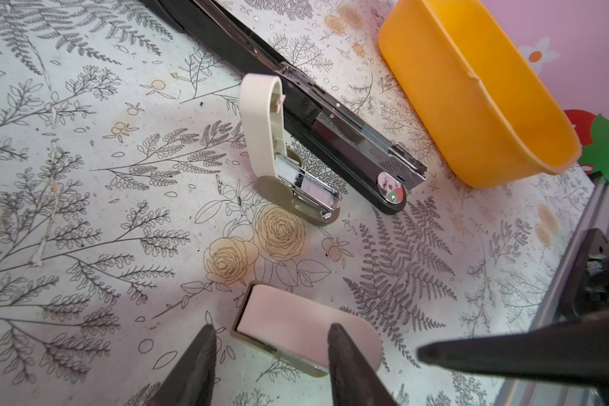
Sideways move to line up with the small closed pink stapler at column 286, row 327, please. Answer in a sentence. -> The off-center distance of the small closed pink stapler at column 286, row 327 from the gripper centerline is 0.7 cm right.
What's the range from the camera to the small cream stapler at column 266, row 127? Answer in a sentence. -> The small cream stapler at column 266, row 127 is at a depth of 12.1 cm.
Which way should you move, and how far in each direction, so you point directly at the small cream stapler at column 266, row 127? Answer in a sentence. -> To aim the arm at the small cream stapler at column 266, row 127, jog it 0.2 cm left and 6.1 cm up.
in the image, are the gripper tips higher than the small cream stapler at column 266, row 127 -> No.
